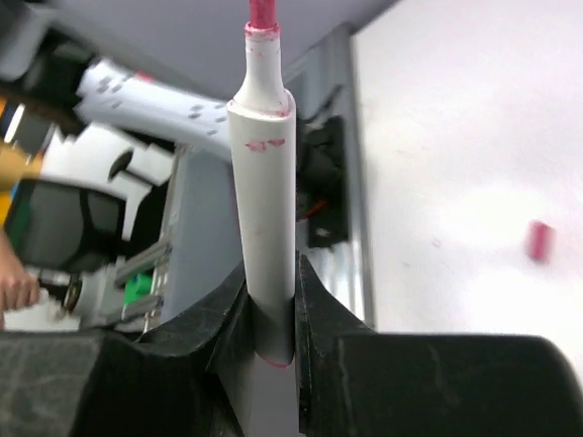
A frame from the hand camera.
Query: quick check: pixel (414, 368) or pixel (491, 24) closer to cam?
Result: pixel (414, 368)
Query: depth from camera for pixel (399, 216)
No need to be exact.
Result: around 0.46m
Query: What's the distance between pixel (434, 115) and pixel (510, 146)? No need to be exact.
Result: around 0.11m
Query: What's the depth to pixel (538, 63)? No need to be exact.
Result: around 0.39m
